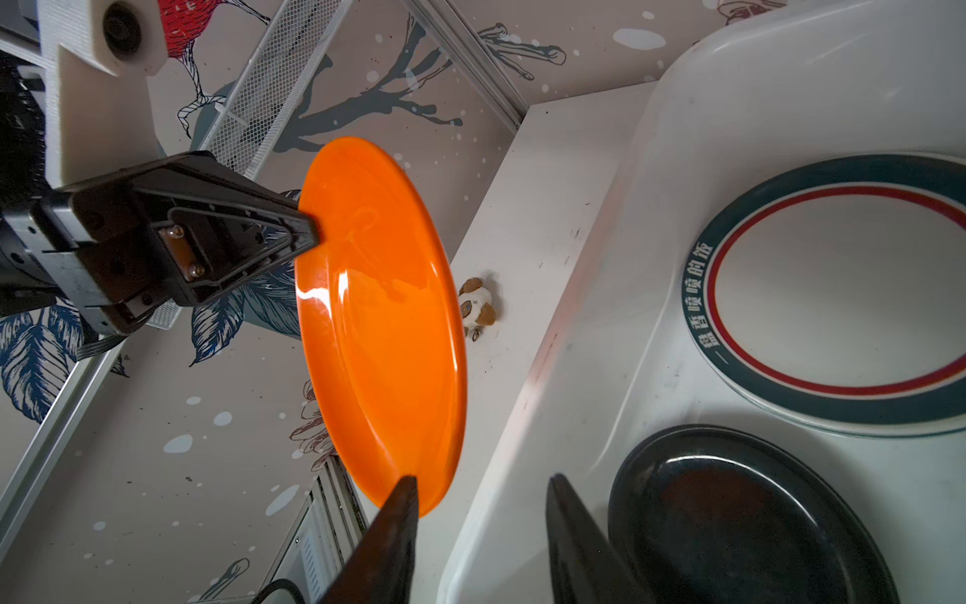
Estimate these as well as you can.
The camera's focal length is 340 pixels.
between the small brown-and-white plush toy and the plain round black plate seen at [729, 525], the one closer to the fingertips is the plain round black plate.
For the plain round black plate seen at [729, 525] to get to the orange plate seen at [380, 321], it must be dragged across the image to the left.
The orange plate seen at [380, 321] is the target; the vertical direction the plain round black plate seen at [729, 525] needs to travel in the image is up.
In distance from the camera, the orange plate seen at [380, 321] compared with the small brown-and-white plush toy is closer.
